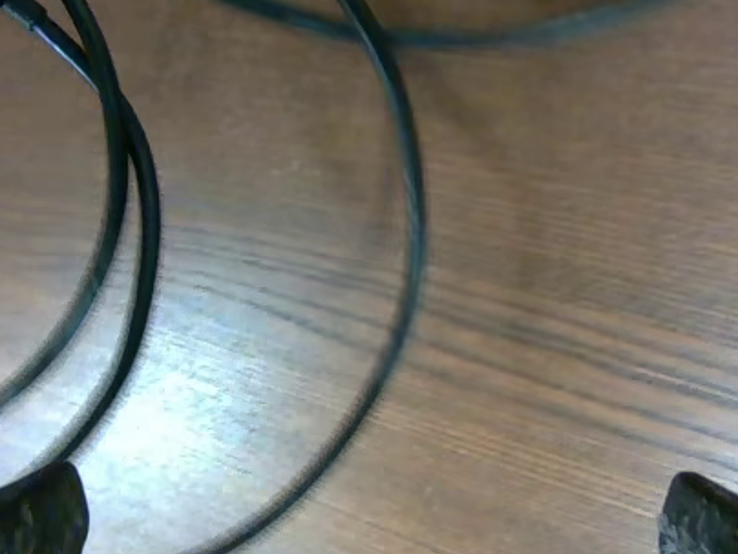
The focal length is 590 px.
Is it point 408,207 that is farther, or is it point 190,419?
point 190,419

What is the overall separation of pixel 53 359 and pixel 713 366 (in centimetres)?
27.1

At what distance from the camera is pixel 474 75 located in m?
0.18

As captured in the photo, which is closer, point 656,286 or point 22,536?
point 22,536

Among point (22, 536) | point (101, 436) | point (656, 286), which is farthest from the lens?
point (101, 436)

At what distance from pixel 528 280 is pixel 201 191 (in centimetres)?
12.7

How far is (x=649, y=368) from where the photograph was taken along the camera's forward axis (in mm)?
178

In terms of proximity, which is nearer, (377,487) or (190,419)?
(377,487)

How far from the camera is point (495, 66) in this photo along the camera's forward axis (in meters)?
0.18

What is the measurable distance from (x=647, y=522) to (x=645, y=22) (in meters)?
0.15

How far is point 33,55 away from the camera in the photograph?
24.8 cm

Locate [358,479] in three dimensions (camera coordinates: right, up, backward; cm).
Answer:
(-0.4, -7.9, -22.9)

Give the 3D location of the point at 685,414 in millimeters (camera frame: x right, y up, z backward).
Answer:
(96, -42, -177)

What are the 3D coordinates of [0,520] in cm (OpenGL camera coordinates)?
(-4.7, -3.1, -7.5)

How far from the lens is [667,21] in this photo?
158 millimetres

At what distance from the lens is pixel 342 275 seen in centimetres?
21.3

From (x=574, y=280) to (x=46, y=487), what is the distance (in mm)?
149

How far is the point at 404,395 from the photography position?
0.21 meters

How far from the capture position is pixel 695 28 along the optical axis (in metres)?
0.16

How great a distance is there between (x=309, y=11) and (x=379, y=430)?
5.85 inches

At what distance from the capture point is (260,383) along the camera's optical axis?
0.24 metres

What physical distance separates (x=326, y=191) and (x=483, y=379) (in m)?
0.09

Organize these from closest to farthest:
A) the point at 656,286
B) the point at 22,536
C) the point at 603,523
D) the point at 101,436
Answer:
the point at 22,536
the point at 656,286
the point at 603,523
the point at 101,436
